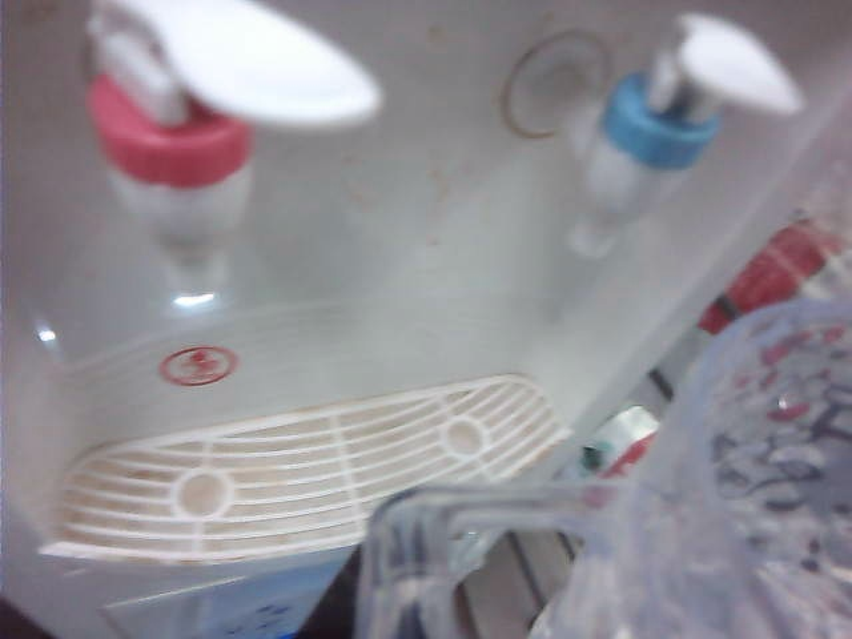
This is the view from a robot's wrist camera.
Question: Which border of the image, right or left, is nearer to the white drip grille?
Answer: left

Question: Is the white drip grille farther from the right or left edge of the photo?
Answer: right

